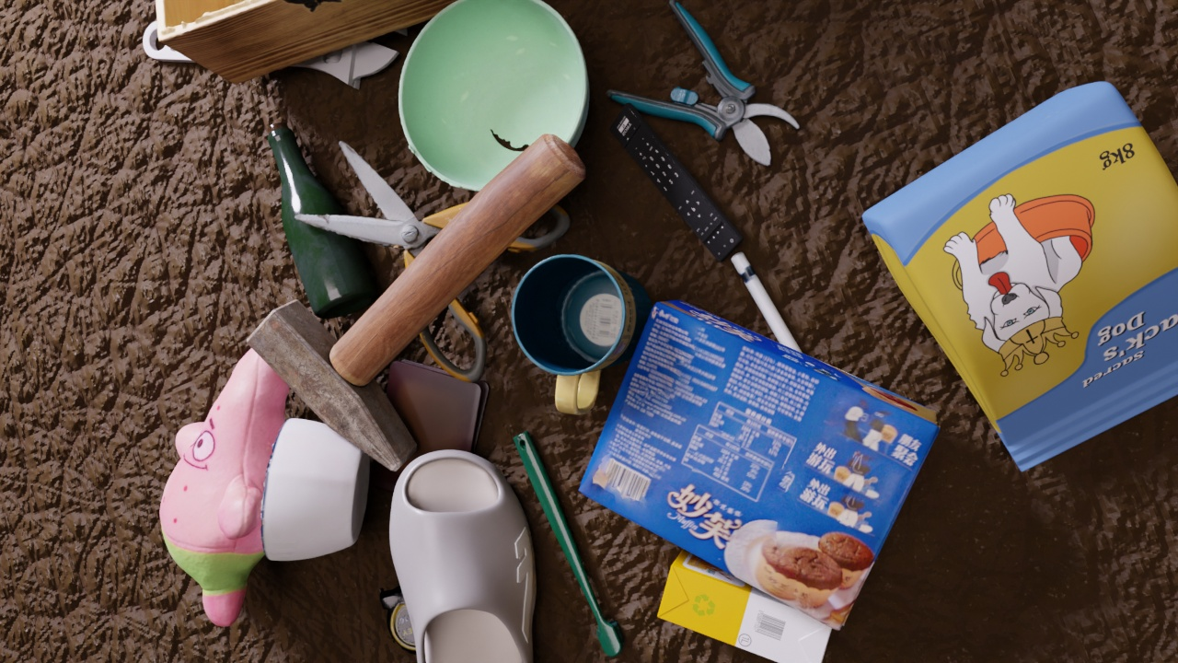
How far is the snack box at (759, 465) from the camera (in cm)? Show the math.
Edge pixels: (620, 389), (893, 524)
True size ≈ 21.7 cm
Apparent size = sqrt((893 - 620)^2 + (524 - 389)^2) = 305 px
Focal length ≈ 840 px
Depth = focal length * true size / apparent size = 840 * 21.7 / 305 = 59.8 cm
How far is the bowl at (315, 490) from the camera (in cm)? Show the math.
Edge pixels: (307, 419), (307, 559)
True size ≈ 11.5 cm
Apparent size = 559 - 419 = 140 px
Depth = focal length * true size / apparent size = 840 * 11.5 / 140 = 69.0 cm
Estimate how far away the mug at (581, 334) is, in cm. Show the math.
Edge pixels: (642, 286), (555, 406)
True size ≈ 11.0 cm
Apparent size = sqrt((642 - 555)^2 + (406 - 286)^2) = 148 px
Depth = focal length * true size / apparent size = 840 * 11.0 / 148 = 62.4 cm
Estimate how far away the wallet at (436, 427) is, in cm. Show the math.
Edge pixels: (410, 361), (388, 490)
True size ≈ 11.1 cm
Apparent size = sqrt((410 - 388)^2 + (490 - 361)^2) = 131 px
Depth = focal length * true size / apparent size = 840 * 11.1 / 131 = 71.2 cm
